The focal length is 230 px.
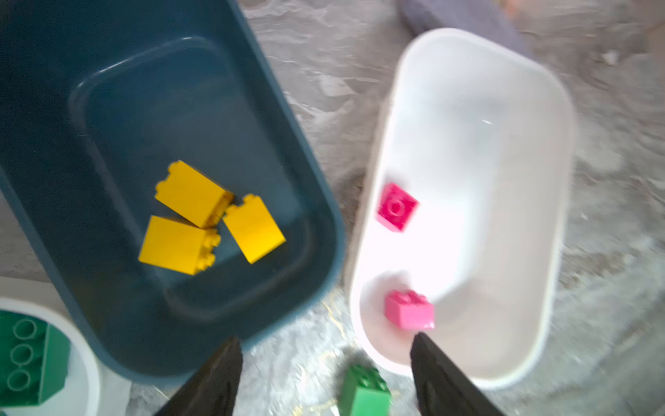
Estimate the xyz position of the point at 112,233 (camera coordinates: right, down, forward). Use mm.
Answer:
(-160, 13, 175)

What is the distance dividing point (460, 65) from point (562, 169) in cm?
11.8

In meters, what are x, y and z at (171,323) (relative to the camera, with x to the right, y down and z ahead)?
(-0.119, 0.079, 0.180)

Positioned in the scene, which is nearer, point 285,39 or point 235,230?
point 235,230

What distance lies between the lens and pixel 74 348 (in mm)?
183

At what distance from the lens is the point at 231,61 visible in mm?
210

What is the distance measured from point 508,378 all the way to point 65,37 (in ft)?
1.303

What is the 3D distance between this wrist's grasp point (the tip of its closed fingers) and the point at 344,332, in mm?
142

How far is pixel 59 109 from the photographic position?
17.5cm

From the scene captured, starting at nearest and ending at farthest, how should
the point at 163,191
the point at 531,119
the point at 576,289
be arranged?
the point at 163,191, the point at 531,119, the point at 576,289

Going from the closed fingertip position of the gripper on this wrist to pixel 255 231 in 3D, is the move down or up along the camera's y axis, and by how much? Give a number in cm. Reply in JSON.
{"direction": "up", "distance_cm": 3.8}

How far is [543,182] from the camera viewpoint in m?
0.205

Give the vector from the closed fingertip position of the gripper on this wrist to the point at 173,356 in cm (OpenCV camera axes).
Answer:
(-9.9, 3.7, 5.9)

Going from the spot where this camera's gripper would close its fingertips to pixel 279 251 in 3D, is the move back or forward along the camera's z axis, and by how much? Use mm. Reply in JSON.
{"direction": "forward", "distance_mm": 118}

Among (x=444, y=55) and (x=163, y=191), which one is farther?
(x=444, y=55)

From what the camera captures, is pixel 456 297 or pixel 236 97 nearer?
pixel 236 97

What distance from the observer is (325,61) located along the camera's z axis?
22.8cm

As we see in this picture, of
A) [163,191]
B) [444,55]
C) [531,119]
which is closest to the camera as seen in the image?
[163,191]

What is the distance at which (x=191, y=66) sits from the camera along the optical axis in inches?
8.06

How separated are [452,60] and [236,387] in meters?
0.255

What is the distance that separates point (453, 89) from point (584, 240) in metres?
0.235

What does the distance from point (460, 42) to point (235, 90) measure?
0.192m

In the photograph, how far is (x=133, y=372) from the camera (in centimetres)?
13.4

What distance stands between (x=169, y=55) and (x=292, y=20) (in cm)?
11.6

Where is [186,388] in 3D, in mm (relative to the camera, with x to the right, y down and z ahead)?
(-40, 47, 67)

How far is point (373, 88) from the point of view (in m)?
0.235

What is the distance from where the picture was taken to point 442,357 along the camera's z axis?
77mm
